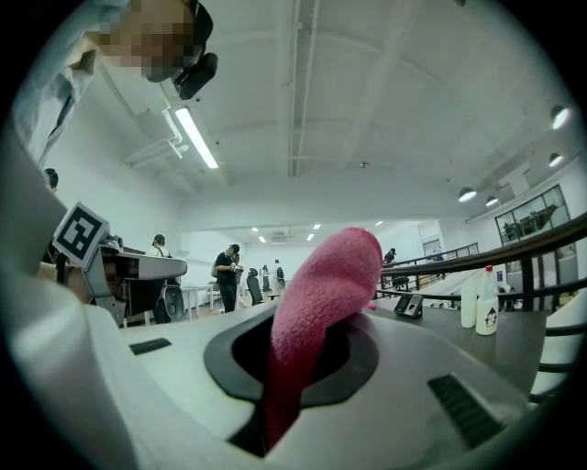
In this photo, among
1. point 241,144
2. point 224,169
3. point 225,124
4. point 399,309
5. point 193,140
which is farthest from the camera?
point 224,169

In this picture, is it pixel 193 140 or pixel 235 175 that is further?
pixel 235 175

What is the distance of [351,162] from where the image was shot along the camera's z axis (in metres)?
3.078

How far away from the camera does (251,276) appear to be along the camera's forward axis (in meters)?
2.352

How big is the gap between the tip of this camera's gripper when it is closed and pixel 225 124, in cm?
280.8

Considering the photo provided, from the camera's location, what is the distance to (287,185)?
10.554ft

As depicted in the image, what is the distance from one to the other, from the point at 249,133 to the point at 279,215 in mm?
1763

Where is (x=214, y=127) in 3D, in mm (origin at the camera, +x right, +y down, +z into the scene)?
(-1376, -1807, 1832)

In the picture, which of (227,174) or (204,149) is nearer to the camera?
(204,149)

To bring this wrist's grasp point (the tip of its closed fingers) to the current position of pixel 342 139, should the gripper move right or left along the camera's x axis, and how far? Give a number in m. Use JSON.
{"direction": "right", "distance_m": 1.014}

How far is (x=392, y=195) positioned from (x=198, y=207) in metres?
5.099

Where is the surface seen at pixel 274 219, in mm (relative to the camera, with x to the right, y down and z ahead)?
(-441, -280, 3071)

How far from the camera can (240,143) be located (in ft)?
7.507

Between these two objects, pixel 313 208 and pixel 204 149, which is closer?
pixel 204 149

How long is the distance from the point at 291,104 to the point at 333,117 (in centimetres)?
88.7

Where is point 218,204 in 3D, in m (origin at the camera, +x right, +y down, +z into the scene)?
(-1.845, -0.685, 3.094)

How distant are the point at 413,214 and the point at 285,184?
3629 millimetres

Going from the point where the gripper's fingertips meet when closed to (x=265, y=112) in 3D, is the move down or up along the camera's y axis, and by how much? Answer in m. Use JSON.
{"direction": "up", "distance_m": 1.977}

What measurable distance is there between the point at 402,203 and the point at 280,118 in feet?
11.932

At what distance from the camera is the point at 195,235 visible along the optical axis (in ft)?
11.349

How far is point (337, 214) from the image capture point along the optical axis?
3160 millimetres

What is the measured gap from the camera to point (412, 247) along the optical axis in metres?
4.489

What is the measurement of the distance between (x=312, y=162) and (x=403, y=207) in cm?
275.4

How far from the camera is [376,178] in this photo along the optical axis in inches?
129.31

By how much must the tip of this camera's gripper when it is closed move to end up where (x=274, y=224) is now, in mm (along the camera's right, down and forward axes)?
(-431, -229, 2943)

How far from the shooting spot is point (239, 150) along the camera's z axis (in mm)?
2429

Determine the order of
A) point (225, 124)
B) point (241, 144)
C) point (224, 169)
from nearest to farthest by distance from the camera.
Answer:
1. point (225, 124)
2. point (241, 144)
3. point (224, 169)
